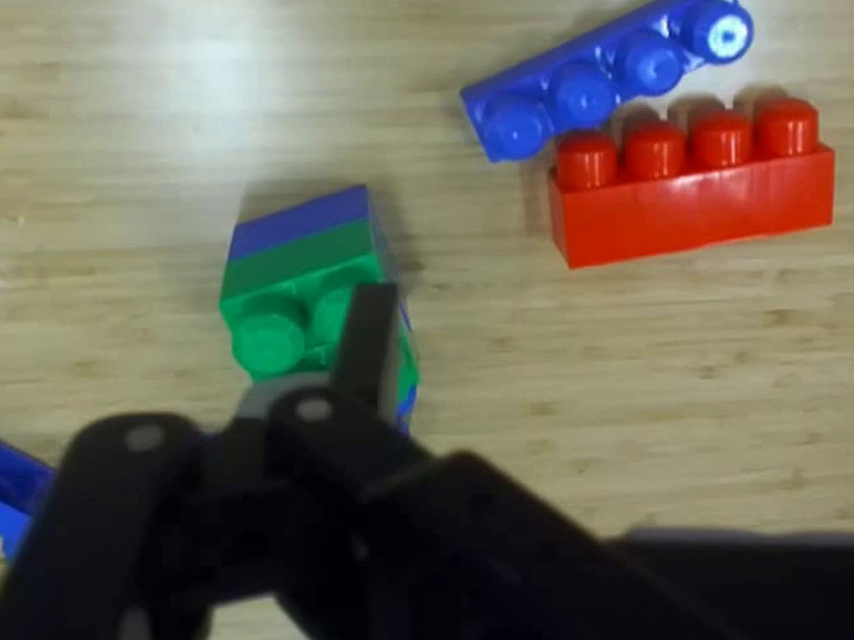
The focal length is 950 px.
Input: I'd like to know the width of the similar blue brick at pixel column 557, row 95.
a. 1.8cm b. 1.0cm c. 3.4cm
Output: c. 3.4cm
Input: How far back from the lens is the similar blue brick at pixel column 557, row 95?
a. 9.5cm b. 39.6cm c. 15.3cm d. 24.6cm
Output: b. 39.6cm
